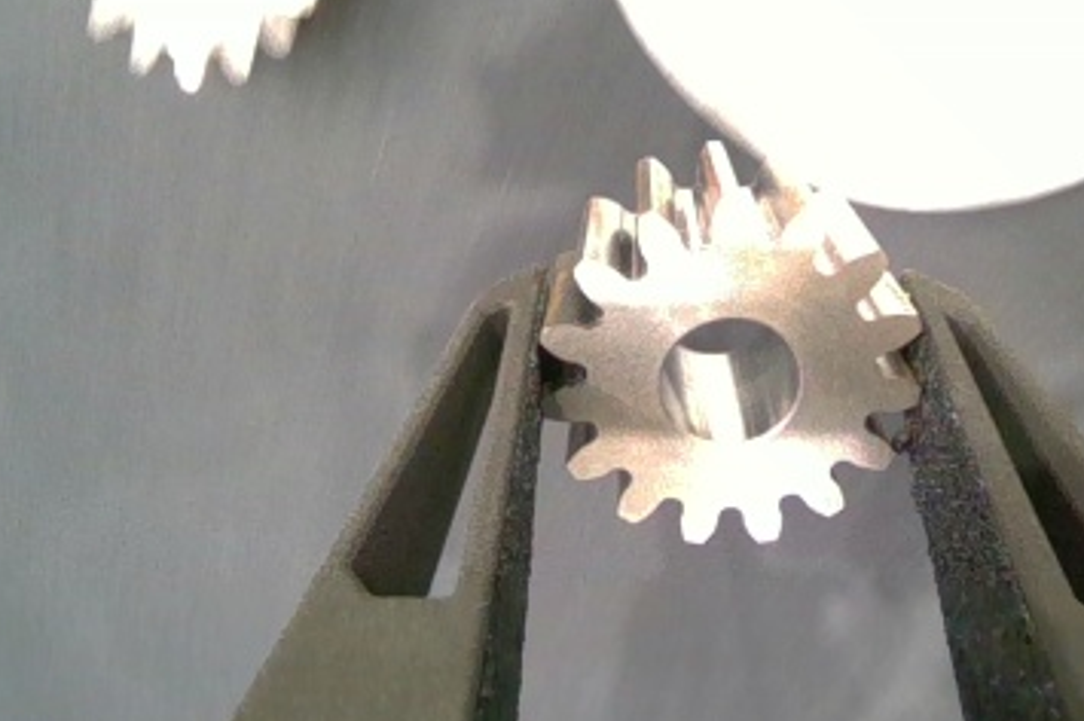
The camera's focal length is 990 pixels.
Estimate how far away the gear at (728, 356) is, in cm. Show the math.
Actual span ≈ 3.9 cm
Edges: (664, 499), (805, 187)
Span in pixels = √((805 − 664)² + (499 − 187)²) = 342 px
Depth = focal length × actual span ÷ span in pixels = 990 × 3.9 ÷ 342 = 11.3 cm
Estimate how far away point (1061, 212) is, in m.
0.196
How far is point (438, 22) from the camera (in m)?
0.181
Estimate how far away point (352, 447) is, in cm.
20.1
